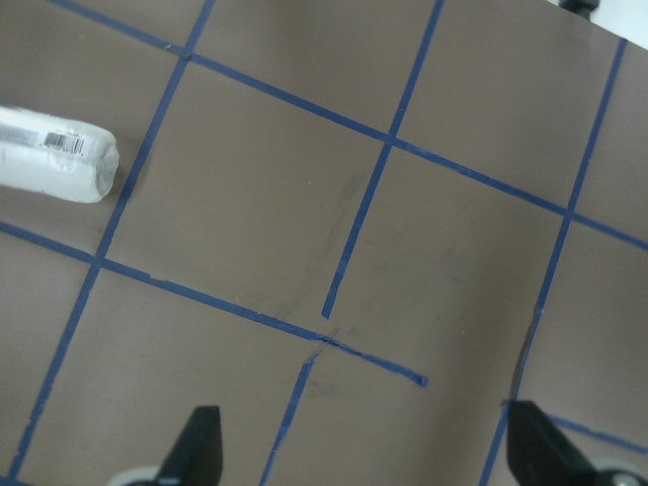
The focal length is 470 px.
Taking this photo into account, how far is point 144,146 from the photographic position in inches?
19.55

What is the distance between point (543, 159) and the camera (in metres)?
0.560

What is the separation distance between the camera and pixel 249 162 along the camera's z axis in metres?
0.511

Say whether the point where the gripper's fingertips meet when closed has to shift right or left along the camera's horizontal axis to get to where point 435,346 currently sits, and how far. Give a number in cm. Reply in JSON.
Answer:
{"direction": "right", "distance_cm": 11.4}

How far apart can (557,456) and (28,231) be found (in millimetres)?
516

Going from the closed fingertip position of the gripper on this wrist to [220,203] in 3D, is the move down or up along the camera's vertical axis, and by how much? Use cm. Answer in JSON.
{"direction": "up", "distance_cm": 10.3}

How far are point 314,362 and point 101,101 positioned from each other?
0.358 meters

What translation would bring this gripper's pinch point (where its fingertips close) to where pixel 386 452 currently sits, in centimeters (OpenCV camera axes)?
(5.6, 17.3, 36.3)

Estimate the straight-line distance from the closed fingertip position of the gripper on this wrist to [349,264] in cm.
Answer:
36.5

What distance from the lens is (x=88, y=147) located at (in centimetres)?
42.4

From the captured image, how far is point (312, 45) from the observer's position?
524mm

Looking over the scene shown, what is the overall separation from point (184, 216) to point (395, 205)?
0.760 ft

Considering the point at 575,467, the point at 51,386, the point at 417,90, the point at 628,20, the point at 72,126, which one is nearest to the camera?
the point at 575,467

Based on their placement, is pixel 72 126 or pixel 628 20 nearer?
pixel 72 126

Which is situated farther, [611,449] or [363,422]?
[611,449]

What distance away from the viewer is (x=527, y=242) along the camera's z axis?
55.4cm

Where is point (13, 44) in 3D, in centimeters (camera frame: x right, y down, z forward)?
(-32.1, -20.7, 48.1)

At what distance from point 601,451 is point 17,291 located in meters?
0.678

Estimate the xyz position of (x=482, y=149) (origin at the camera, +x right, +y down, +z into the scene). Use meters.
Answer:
(0.184, -0.111, 0.549)

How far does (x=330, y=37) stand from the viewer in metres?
0.527

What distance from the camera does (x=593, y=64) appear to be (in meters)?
0.573

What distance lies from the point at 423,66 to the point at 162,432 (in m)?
0.495

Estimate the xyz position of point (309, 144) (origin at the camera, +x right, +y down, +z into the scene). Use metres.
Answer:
(-0.018, -0.111, 0.521)

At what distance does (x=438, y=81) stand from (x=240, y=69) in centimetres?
22.6

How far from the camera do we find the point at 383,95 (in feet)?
1.752

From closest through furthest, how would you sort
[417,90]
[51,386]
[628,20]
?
[51,386], [417,90], [628,20]

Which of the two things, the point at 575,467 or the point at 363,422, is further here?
the point at 363,422
